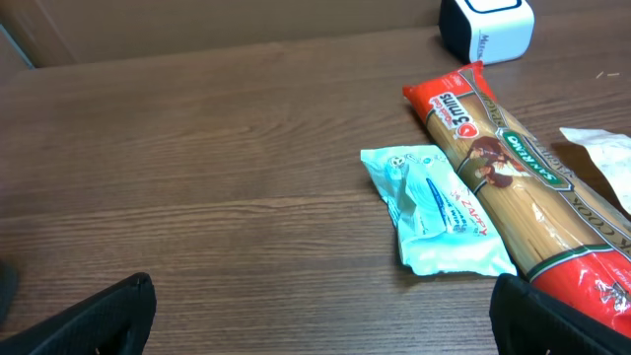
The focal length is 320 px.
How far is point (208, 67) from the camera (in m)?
0.534
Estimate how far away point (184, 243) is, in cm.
28.4
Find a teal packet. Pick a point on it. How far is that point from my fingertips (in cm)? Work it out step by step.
Where the fingertips would meet: pixel (313, 292), depth ≈ 9.5 cm
Teal packet: pixel (450, 240), depth ≈ 23.4 cm
Ahead = object depth - fingertip depth = 23.4 - 9.5 = 13.9 cm
Right of the fingertips ≈ 9.9 cm
Down from the fingertips ≈ 1.1 cm
Total distance = sqrt(ahead^2 + right^2 + down^2) = sqrt(13.9^2 + 9.9^2 + 1.1^2) = 17.1 cm
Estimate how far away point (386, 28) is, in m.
0.583
